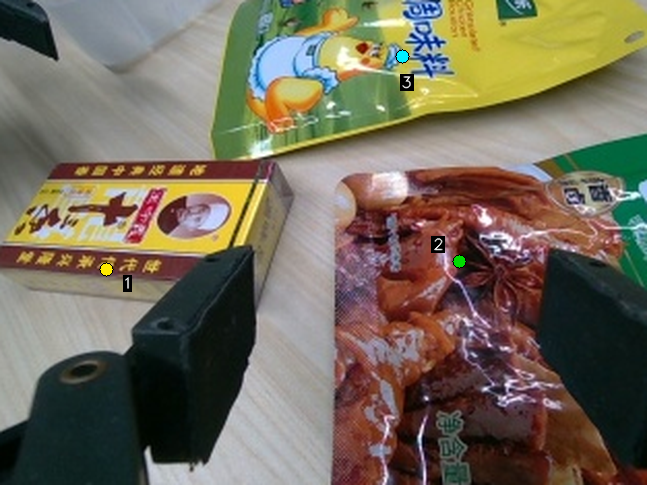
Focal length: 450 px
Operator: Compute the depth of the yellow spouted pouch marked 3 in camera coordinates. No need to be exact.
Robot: 21 cm
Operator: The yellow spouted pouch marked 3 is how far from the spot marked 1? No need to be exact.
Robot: 16 cm
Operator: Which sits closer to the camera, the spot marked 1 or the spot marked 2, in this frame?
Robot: the spot marked 2
